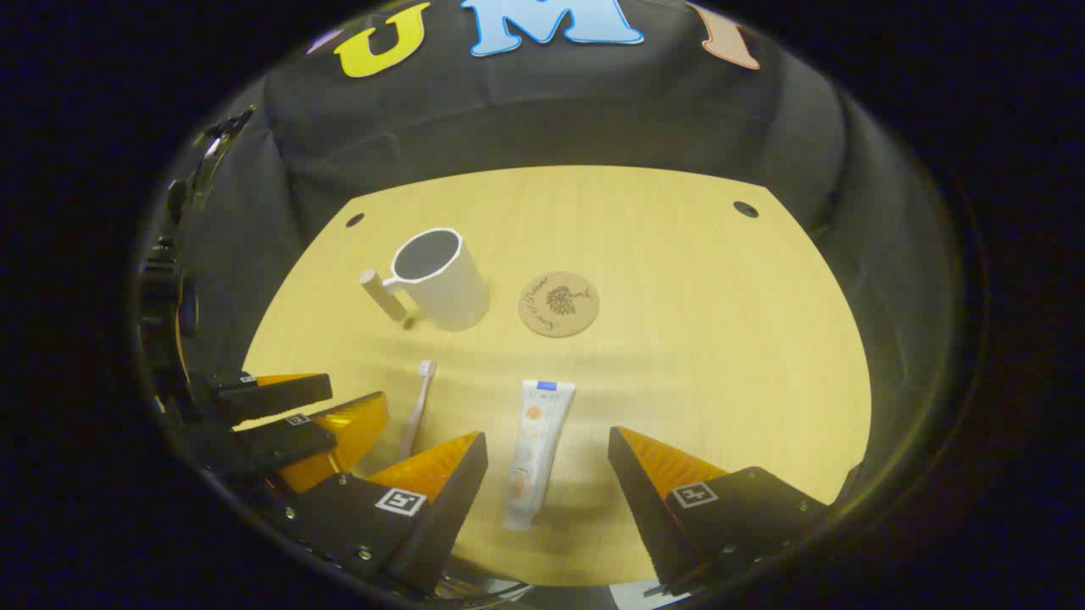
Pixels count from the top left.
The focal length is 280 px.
To pick up the coaster located at (x=559, y=297), how wide is it across? Reply in plain English.
The coaster located at (x=559, y=297) is roughly 7.9 cm across.
Work out how far the coaster located at (x=559, y=297) is from the camera's viewpoint. Reply in plain English.
Looking through the camera, the coaster located at (x=559, y=297) is about 27.5 cm away.
